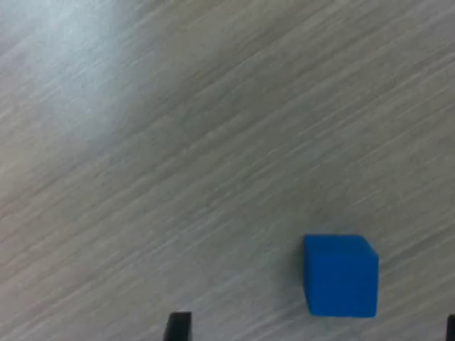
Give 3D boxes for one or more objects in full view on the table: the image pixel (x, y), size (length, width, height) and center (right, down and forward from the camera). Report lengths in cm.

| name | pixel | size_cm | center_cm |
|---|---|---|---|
| blue cube | [341, 272] | [2.6, 2.2, 3.3] | [4.4, 4.0, 17.6] |

